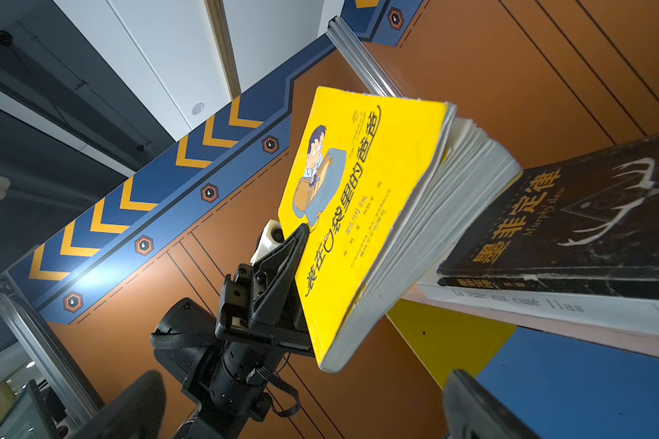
Q1. Does the right half of the photo contain more or less of the black cover seen at column 644, row 191 than the left half?
A1. More

Q2. If someone wants to set a spoon beside the yellow cartoon book seen at column 398, row 172 on the side opposite the gripper, which side, right or left, in the camera's view should they use?
A2. Right

